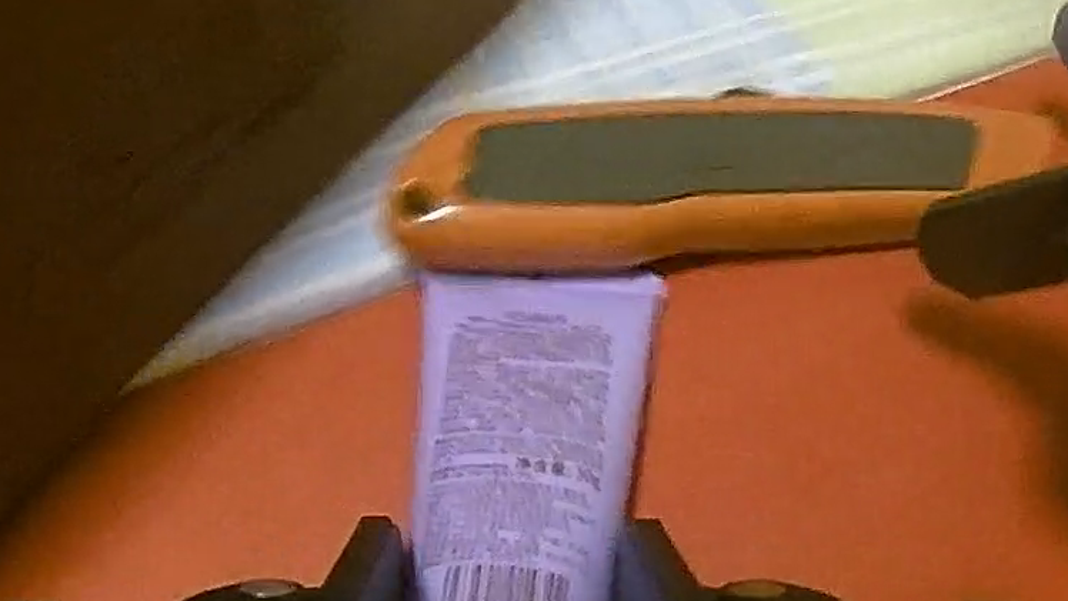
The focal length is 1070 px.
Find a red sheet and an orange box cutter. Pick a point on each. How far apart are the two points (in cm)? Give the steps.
Red sheet: pixel (824, 407), depth ≈ 19.2 cm
Orange box cutter: pixel (681, 207), depth ≈ 19.5 cm
Difference across the image ≈ 4.6 cm
Depth difference = 19.5 − 19.2 = 0.3 cm
Total distance = √(difference across the image² + depth difference²) = √(4.6² + 0.3²) = 4.6 cm
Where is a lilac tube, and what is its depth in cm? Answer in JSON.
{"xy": [524, 464], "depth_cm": 15.7}
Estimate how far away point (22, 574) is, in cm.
17.6
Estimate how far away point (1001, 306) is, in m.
0.20
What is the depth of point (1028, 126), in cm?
21.5
